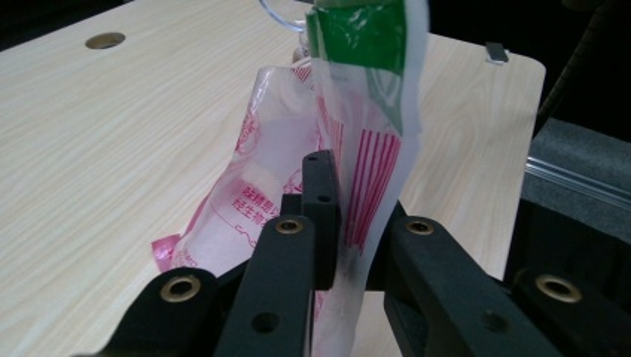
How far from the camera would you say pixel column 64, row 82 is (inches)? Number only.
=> 14
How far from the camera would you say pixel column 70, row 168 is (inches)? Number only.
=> 11
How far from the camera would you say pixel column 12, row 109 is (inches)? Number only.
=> 13
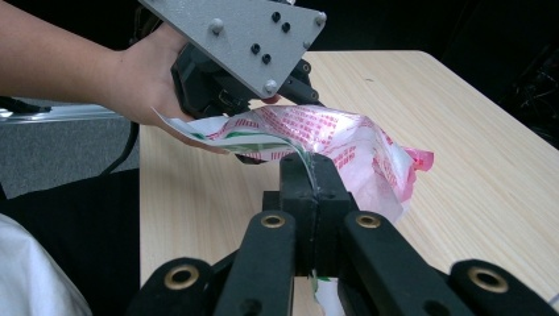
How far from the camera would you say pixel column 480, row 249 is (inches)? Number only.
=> 12
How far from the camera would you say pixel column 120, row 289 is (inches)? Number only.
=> 12
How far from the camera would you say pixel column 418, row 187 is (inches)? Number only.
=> 14
